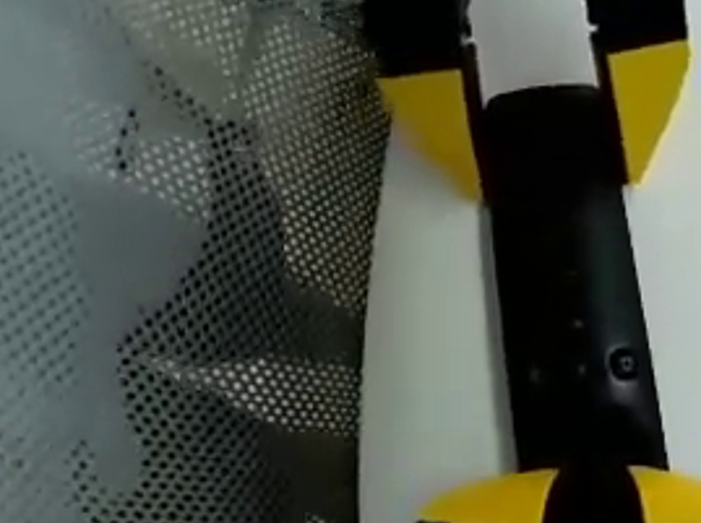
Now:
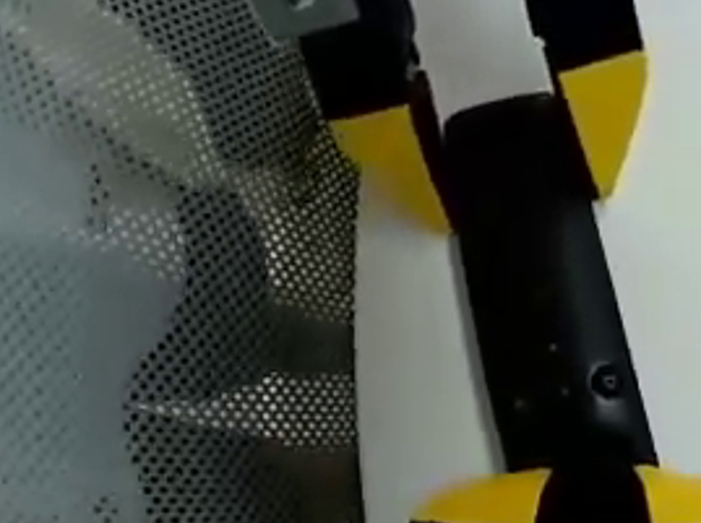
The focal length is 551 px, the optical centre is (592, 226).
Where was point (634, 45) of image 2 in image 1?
[680, 36]
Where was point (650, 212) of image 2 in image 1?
[676, 205]
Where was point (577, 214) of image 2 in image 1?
[607, 199]
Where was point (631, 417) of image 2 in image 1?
[644, 400]
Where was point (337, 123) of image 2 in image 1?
[387, 81]
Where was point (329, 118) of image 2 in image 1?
[380, 76]
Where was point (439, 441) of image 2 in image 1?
[450, 413]
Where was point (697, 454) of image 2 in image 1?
out of view
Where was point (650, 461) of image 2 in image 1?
[665, 447]
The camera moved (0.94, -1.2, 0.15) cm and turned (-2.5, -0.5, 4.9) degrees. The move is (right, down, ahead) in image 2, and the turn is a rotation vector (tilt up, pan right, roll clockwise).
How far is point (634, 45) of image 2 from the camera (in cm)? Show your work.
In image 1: (680, 36)
Lens distortion: too large to triangulate
Depth: about 11.8 cm
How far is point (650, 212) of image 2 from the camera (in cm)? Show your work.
In image 1: (676, 205)
Lens distortion: small
With the camera's turn undone = (676, 205) rotated by (2.5, 0.5, -4.9) degrees = (678, 174)
Disparity in y = 174 - 212 = -38 px
Pixels from centre = 174 - 226 = -52 px
Depth = (focal length * move down - pixels from centre * move ahead) / disparity = (551 * (-1.2) - (-52) * 0.15) / (-38) = (-661.2 - (-7.8)) / (-38) = -653.4 / (-38) = 17.2 cm
